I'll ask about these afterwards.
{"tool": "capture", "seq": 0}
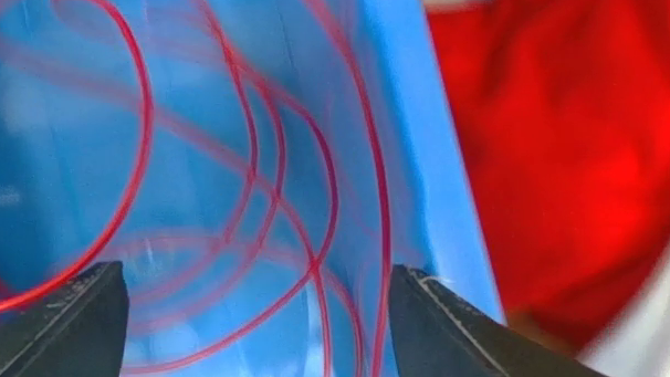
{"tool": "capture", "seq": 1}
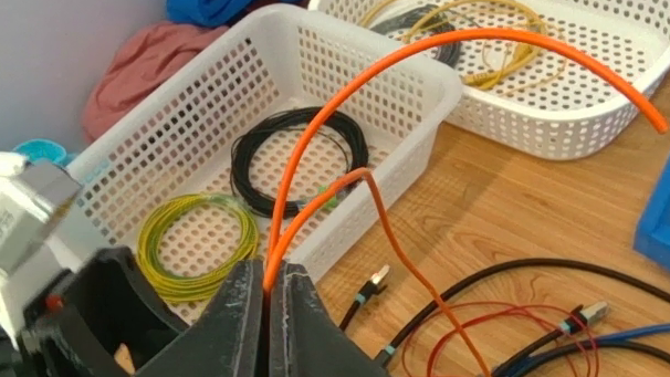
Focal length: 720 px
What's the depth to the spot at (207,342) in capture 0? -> Depth: 9.5 in.
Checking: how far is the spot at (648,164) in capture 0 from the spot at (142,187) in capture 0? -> ~6.1 in
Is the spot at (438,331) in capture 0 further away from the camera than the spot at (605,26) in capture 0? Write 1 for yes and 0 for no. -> 0
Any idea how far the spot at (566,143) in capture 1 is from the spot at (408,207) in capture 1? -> Around 5.8 in, point to point.
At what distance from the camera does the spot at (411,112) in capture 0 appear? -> That's 5.5 in.
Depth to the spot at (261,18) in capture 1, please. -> It's 29.2 in away.
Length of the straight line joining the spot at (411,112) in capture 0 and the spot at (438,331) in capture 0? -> approx 1.8 in
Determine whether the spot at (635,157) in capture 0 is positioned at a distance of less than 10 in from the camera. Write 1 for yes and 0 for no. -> 1
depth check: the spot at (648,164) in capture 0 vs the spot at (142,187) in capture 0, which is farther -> The spot at (142,187) in capture 0, by depth.
